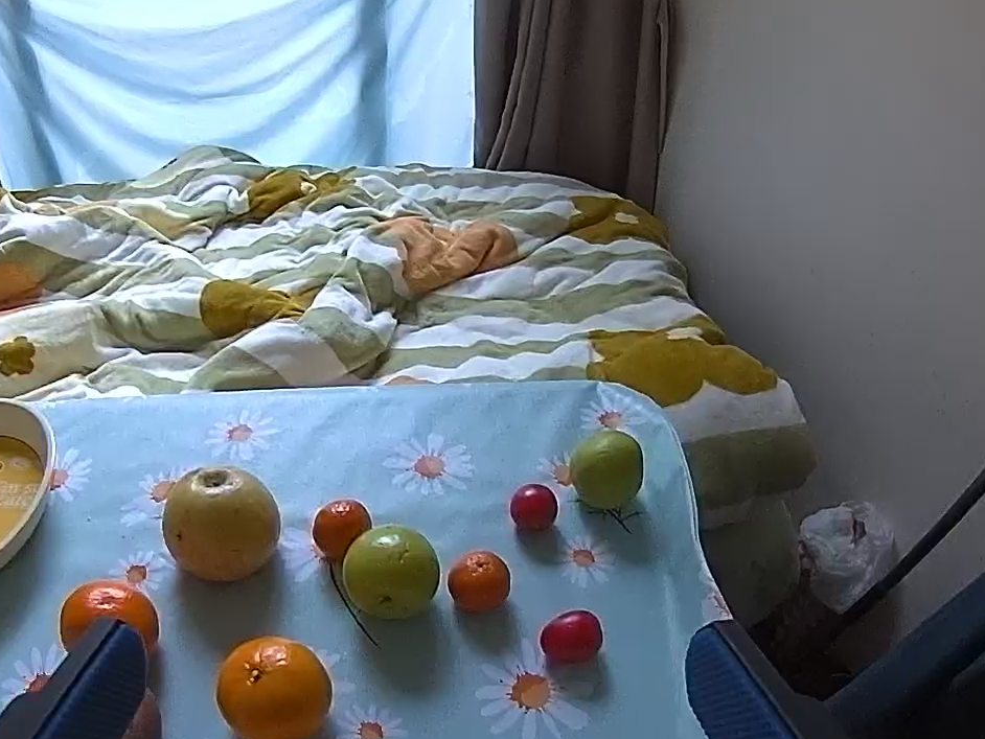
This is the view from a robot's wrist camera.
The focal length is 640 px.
Q1. The green apple @ 389,573 width? Tell me briefly.
A1. I'd put it at 5.4 centimeters.

Q2. What's the depth of the green apple @ 389,573 in this frame? Tell me briefly.
A2. 34.2 centimeters from the camera.

